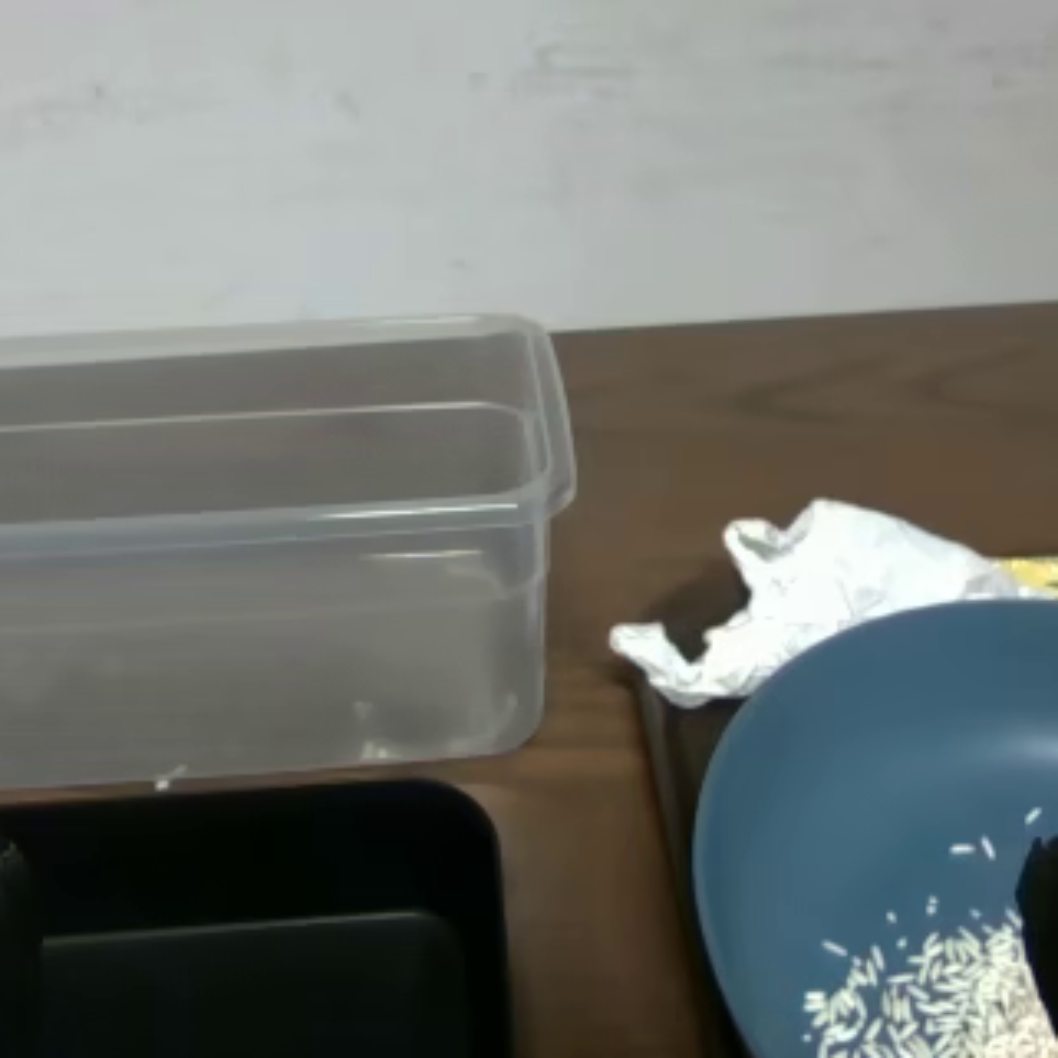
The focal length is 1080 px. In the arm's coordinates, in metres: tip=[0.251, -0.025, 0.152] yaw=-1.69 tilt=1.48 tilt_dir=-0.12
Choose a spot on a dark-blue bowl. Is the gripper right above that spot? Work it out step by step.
Dark-blue bowl: pixel (973, 710)
Spot straight below the gripper: below the image
Offset right in the image ≈ 0.128 m
Offset up in the image ≈ 0.171 m
Image right, in the arm's axes = (cos(yaw), sin(yaw)) = (cos(-1.69), sin(-1.69)) = (-0.119, -0.993)
Image up, in the arm's axes = (-sin(yaw), cos(yaw)) = (0.993, -0.119)
Move = offset right × image right + offset up × image up = 0.128 × (-0.119, -0.993) + 0.171 × (0.993, -0.119) = (0.155, -0.147) m
Goal = tip + move = (0.251, -0.025) + (0.155, -0.147) = (0.406, -0.172) m
Length of the move = √(0.155² + (-0.147)²) = 0.214 m
Lined up (within 0.02 m)? 0.214 ≥ 0.02, so no
